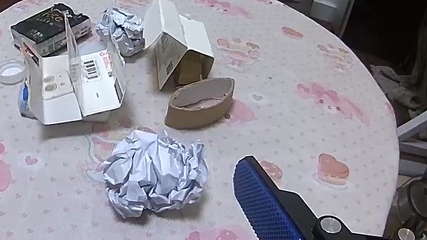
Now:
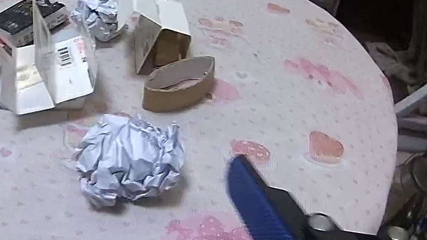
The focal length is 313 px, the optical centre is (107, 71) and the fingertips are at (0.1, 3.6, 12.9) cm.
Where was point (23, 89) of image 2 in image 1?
[50, 100]
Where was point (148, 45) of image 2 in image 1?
[172, 64]
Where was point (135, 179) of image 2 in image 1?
[161, 192]
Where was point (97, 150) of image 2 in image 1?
[127, 164]
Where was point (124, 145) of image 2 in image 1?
[153, 160]
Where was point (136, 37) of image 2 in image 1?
[159, 55]
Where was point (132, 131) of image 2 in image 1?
[160, 148]
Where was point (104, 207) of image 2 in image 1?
[129, 218]
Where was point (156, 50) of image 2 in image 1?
[179, 69]
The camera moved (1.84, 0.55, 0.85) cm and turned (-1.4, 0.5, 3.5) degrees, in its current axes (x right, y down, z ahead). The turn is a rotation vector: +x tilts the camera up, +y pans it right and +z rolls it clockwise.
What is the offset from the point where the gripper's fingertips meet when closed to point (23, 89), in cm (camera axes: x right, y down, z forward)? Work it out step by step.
In image 1: (50, 100)
Lens distortion: too large to triangulate
Depth by eye ~ 23.1 cm
Right of the camera ~ -6.4 cm
Down from the camera ~ 1.4 cm
From the fingertips = (right, down, depth) - fingertips = (-6.4, 1.4, 23.1) - (0.1, 3.6, 12.9) = (-6.5, -2.2, 10.2) cm
Between the fingers? no
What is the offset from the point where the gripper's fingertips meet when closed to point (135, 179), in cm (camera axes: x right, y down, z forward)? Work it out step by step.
In image 1: (161, 192)
Lens distortion: too large to triangulate
Depth by eye ~ 16.2 cm
Right of the camera ~ 1.6 cm
Down from the camera ~ 5.8 cm
From the fingertips = (right, down, depth) - fingertips = (1.6, 5.8, 16.2) - (0.1, 3.6, 12.9) = (1.5, 2.2, 3.3) cm
Between the fingers? no
